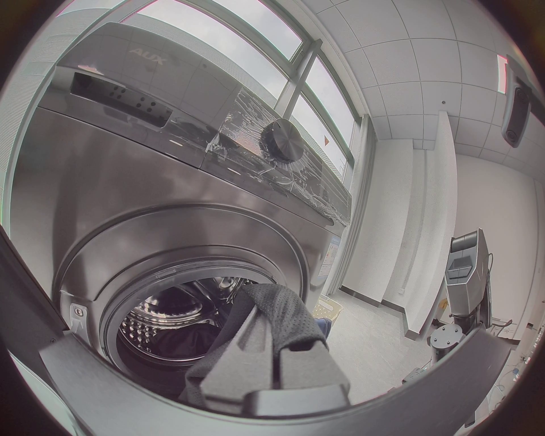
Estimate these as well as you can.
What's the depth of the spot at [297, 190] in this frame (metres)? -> It's 0.216 m away.
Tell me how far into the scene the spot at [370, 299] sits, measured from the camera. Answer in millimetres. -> Approximately 1785 mm.
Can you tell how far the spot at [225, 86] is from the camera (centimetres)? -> 12.3 cm from the camera.
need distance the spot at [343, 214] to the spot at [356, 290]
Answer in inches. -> Best guess: 89.8 in.
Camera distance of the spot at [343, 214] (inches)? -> 13.3 in from the camera.
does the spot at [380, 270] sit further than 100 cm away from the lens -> Yes
